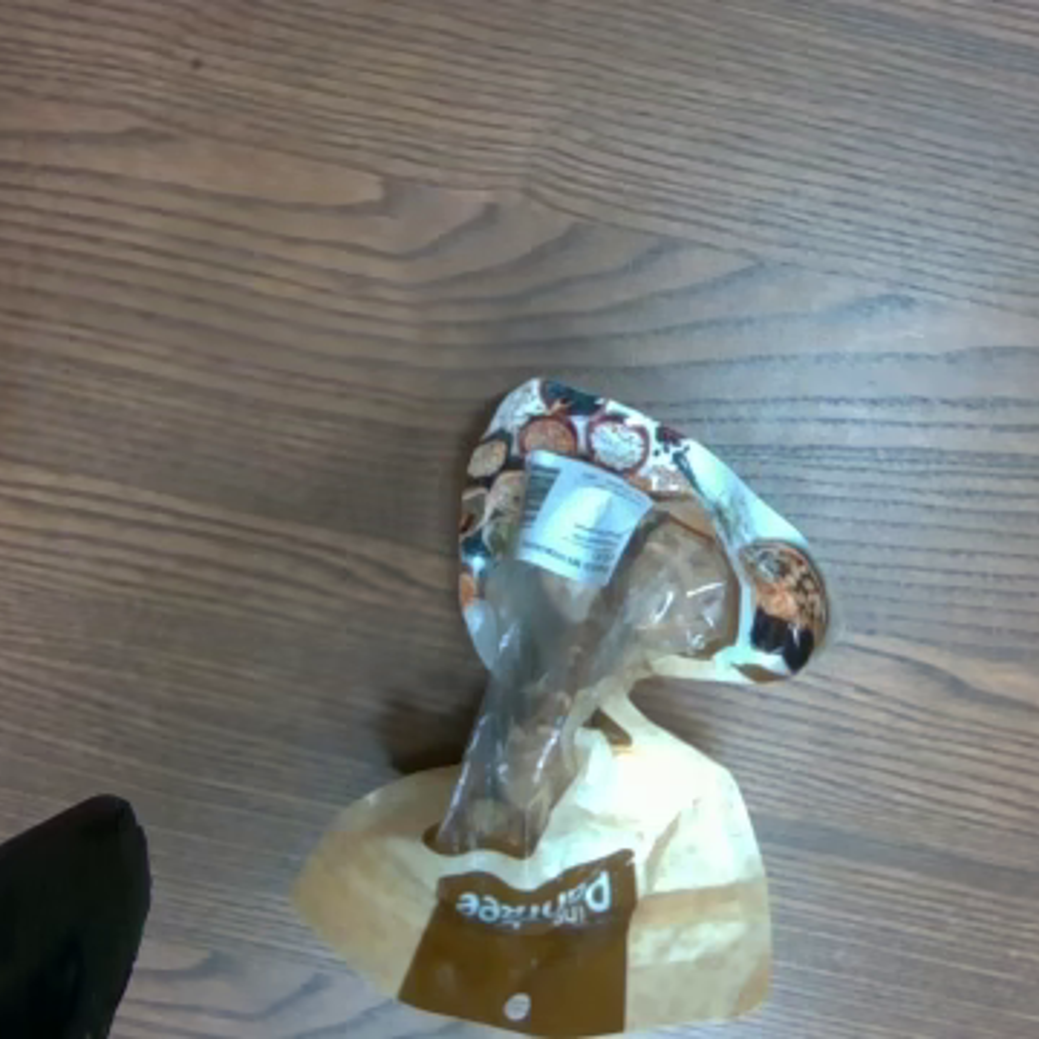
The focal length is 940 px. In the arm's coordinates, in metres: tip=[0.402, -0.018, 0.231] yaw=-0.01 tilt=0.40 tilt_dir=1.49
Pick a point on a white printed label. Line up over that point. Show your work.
White printed label: at (581, 515)
Where the gripper would land: (604, 598)
Error right in the picture ≈ -0.007 m
Error up in the picture ≈ 0.025 m
Picture right, in the arm's axes = (cos(yaw), sin(yaw)) = (cos(-0.01), sin(-0.01)) = (1.000, -0.010)
Picture up, in the arm's axes = (-sin(yaw), cos(yaw)) = (0.010, 1.000)
Move = error right * picture right + error up * picture up = -0.007 * (1.000, -0.010) + 0.025 * (0.010, 1.000) = (-0.007, 0.025) m
Target = tip + move = (0.402, -0.018) + (-0.007, 0.025) = (0.395, 0.007) m
Distance to move = sqrt((-0.007)^2 + 0.025^2) = 0.026 m
Already lined up (within 0.02 m)? 0.026 >= 0.02, so no
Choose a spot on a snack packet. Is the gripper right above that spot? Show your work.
Snack packet: at (529, 884)
Where the gripper would land: (604, 598)
Error right in the picture ≈ -0.022 m
Error up in the picture ≈ -0.089 m
Picture right, in the arm's axes = (cos(yaw), sin(yaw)) = (cos(-0.01), sin(-0.01)) = (1.000, -0.010)
Picture up, in the arm's axes = (-sin(yaw), cos(yaw)) = (0.010, 1.000)
Move = error right * picture right + error up * picture up = -0.022 * (1.000, -0.010) + (-0.089) * (0.010, 1.000) = (-0.023, -0.089) m
Target = tip + move = (0.402, -0.018) + (-0.023, -0.089) = (0.379, -0.107) m
Distance to move = sqrt((-0.023)^2 + (-0.089)^2) = 0.092 m
Lined up (within 0.02 m)? 0.092 >= 0.02, so no
